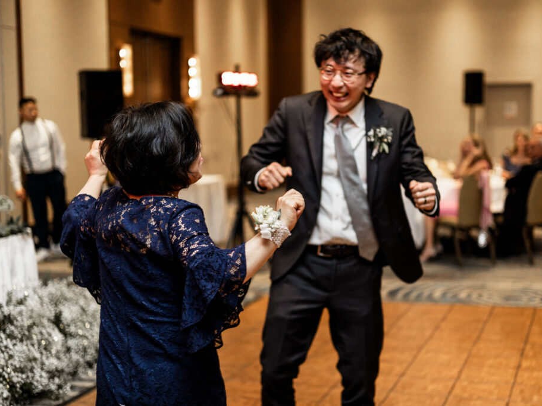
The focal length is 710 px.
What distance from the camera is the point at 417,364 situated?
3.91 metres

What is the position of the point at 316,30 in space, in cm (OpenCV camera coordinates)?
(88, -331, 1348)

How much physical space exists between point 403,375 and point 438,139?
965 cm

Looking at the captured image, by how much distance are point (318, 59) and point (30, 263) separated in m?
2.13

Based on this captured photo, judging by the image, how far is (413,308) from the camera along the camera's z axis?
5.22 m

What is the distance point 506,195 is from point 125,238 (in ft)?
21.3

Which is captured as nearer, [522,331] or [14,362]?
[14,362]

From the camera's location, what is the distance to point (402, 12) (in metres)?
12.8

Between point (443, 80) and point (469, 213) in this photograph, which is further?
point (443, 80)

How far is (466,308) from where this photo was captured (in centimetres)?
520

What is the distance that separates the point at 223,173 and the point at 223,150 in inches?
16.0

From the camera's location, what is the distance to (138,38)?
32.5 feet

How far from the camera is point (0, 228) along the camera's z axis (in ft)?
12.2

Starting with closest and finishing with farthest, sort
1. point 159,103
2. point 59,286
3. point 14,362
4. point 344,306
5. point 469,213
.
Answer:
point 159,103 → point 344,306 → point 14,362 → point 59,286 → point 469,213

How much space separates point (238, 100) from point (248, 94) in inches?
13.6

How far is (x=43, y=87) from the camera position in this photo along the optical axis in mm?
7757

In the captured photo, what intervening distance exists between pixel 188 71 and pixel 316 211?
29.1ft

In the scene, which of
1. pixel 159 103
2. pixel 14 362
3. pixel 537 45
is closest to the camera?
pixel 159 103

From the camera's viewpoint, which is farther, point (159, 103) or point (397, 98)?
point (397, 98)

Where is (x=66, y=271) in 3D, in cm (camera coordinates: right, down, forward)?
(-182, 61, 630)

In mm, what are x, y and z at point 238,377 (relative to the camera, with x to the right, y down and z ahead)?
(-174, 929, 3762)

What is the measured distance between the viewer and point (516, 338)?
4406mm

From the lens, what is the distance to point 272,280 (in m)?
2.64
